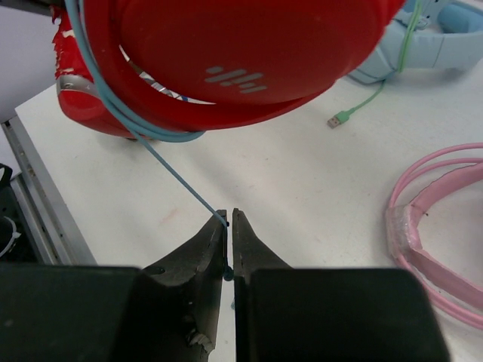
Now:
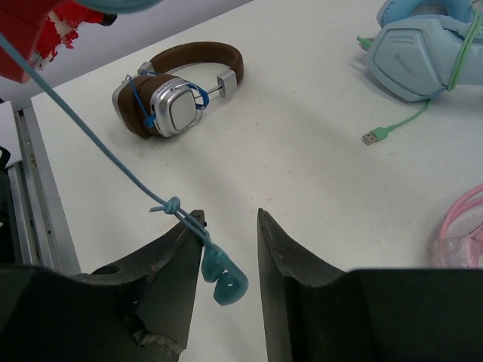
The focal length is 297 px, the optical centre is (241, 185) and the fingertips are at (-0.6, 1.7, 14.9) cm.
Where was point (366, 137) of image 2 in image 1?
[330, 121]
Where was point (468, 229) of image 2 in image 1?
[410, 198]
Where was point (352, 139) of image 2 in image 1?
[319, 124]
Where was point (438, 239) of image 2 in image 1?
[388, 208]
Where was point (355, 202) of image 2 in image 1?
[324, 181]
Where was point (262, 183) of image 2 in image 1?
[243, 173]
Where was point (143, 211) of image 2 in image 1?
[144, 208]
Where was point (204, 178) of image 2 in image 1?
[193, 172]
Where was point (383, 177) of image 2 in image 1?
[346, 157]
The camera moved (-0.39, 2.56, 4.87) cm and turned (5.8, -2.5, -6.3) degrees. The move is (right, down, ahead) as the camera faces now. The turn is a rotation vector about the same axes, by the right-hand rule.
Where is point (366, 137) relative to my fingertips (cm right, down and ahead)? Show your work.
In image 1: (330, 121)
Lens distortion: small
Without the rotation = (330, 121) rotated by (-5.8, 2.5, 6.3) degrees = (348, 162)
Parallax in y = 162 - 137 = 25 px
Pixels from centre = 162 - 185 = -23 px
Depth = (focal length * move down - pixels from centre * move ahead) / parallax = (297 * 2.56 - (-23) * 4.87) / 25 = (760.32 - (-112.01)) / 25 = 872.33 / 25 = 34.9 cm
Right of the camera = (x - centre x) * depth / focal length = (366 - 241) * 34.9 / 297 = 14.7 cm
Down from the camera = (y - centre y) * depth / focal length = (137 - 185) * 34.9 / 297 = -5.6 cm
Offset = (right, down, depth) - fingertips = (14.7, -5.6, 34.9) - (-0.6, 1.7, 14.9) = (15.3, -7.3, 20.0) cm
Would closing now pinch that exact spot? no
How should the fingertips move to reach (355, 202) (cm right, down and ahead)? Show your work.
In image 1: (324, 181)
Lens distortion: small
Without the rotation = (324, 181) rotated by (-5.8, 2.5, 6.3) degrees = (337, 221)
Parallax in y = 221 - 202 = 19 px
Pixels from centre = 221 - 185 = 36 px
Depth = (focal length * move down - pixels from centre * move ahead) / parallax = (297 * 2.56 - 36 * 4.87) / 19 = (760.32 - 175.32) / 19 = 585 / 19 = 30.8 cm
Right of the camera = (x - centre x) * depth / focal length = (355 - 241) * 30.8 / 297 = 11.8 cm
Down from the camera = (y - centre y) * depth / focal length = (202 - 185) * 30.8 / 297 = 1.8 cm
Offset = (right, down, depth) - fingertips = (11.8, 1.8, 30.8) - (-0.6, 1.7, 14.9) = (12.4, 0.1, 15.9) cm
Would closing now pinch that exact spot? no
